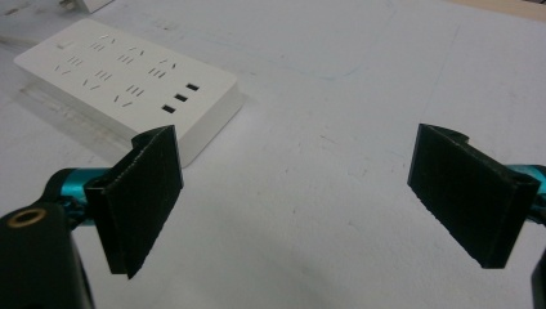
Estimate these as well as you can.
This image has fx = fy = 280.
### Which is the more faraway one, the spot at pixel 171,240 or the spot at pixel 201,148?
the spot at pixel 201,148

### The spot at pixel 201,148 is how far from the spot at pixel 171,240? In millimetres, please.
around 73 mm

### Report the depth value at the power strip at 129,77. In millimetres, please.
around 240 mm

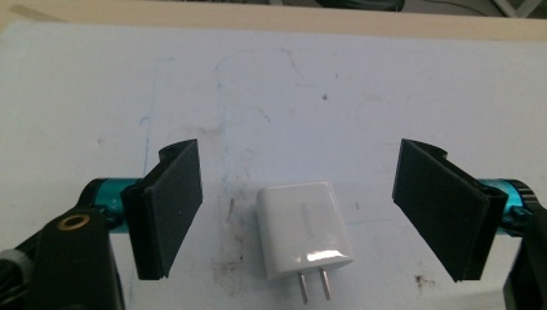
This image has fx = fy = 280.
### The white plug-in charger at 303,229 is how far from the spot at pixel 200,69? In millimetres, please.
around 171 mm

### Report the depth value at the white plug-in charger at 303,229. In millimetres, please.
around 154 mm

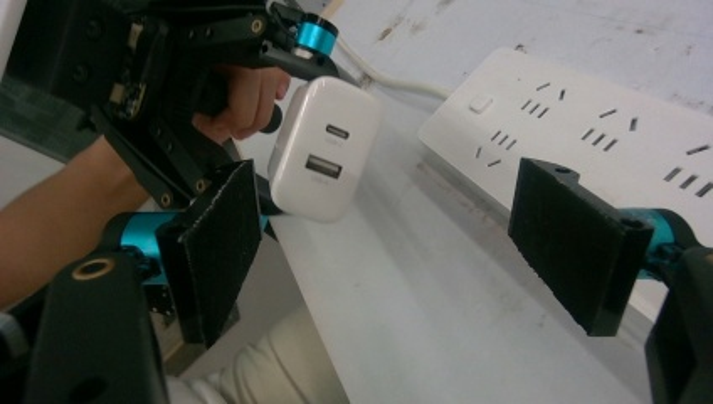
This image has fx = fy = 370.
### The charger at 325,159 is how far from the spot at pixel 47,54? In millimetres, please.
around 119 mm

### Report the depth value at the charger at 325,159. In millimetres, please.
around 121 mm

